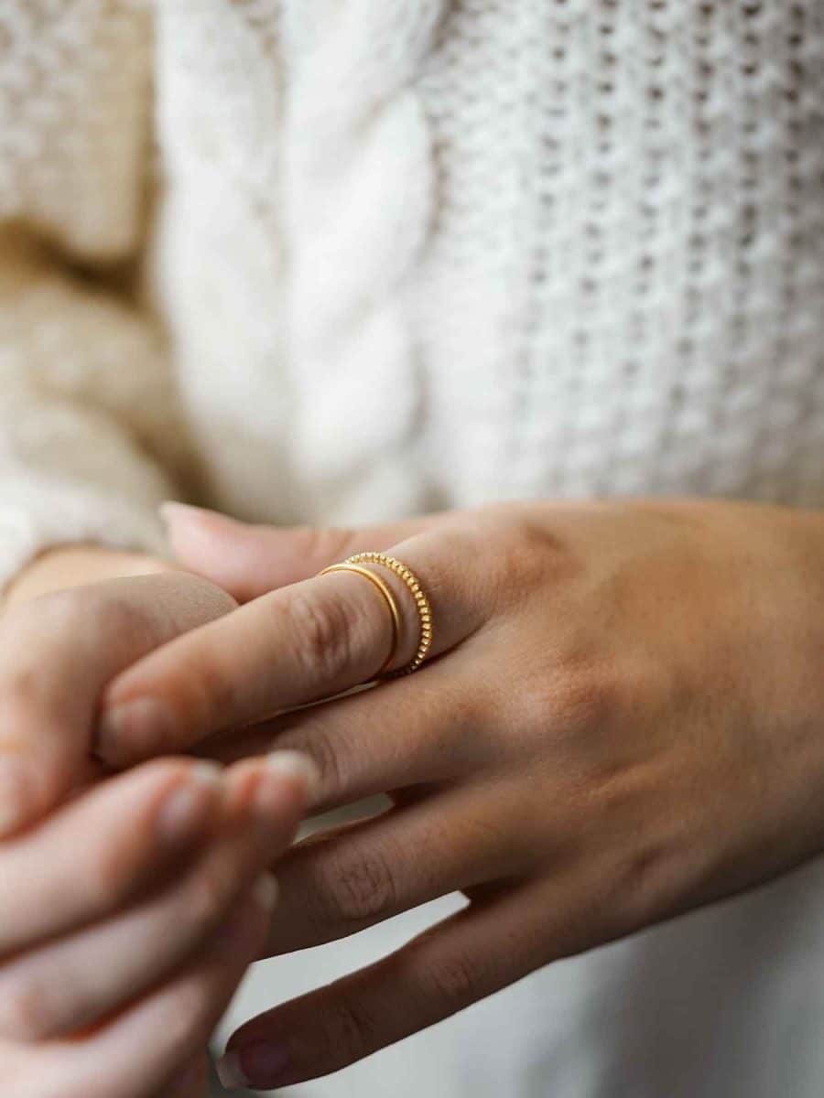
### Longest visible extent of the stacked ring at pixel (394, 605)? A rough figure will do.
2 cm

